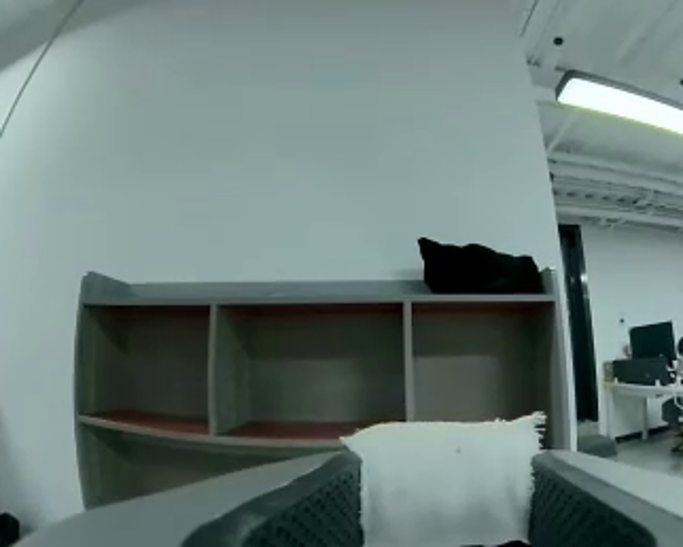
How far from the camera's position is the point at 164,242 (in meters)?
0.700

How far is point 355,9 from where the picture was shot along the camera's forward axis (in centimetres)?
81.8

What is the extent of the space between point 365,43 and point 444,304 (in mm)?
741

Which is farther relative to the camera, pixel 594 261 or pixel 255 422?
pixel 594 261

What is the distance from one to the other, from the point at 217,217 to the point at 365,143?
35.4 cm

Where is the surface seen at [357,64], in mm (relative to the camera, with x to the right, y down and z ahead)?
(13, -534, 752)

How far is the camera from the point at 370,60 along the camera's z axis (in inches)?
29.62

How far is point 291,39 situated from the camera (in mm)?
807

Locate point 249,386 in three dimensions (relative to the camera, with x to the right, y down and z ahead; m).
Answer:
(-0.182, 0.211, 0.604)

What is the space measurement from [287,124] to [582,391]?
3.757 metres

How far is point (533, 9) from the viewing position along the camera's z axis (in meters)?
1.169

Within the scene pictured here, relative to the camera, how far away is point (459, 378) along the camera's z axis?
54.6cm

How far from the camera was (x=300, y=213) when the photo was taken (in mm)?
667

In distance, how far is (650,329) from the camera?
197.1 cm

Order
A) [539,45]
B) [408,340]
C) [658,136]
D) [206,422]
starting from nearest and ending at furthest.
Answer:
1. [408,340]
2. [206,422]
3. [539,45]
4. [658,136]

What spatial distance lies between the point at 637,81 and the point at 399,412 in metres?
2.425

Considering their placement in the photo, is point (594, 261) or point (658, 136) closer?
point (658, 136)

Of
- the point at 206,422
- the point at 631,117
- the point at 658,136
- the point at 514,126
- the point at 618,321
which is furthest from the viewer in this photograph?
the point at 618,321

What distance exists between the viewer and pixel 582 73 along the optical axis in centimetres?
108.6

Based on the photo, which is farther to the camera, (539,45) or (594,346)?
(594,346)

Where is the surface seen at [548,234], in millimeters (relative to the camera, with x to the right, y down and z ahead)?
(441, -93, 587)

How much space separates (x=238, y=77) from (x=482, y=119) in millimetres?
633

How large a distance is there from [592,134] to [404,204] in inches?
91.17
